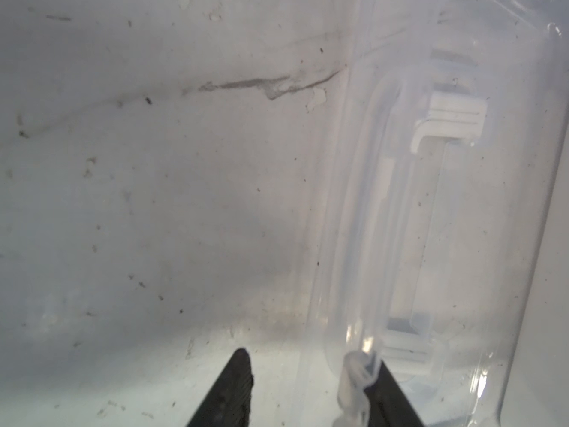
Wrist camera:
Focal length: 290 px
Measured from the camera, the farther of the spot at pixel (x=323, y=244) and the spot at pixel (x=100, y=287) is the spot at pixel (x=323, y=244).
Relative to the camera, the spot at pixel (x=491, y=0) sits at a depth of 12.7 centimeters.
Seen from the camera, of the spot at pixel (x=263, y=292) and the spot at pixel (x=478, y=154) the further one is the spot at pixel (x=478, y=154).
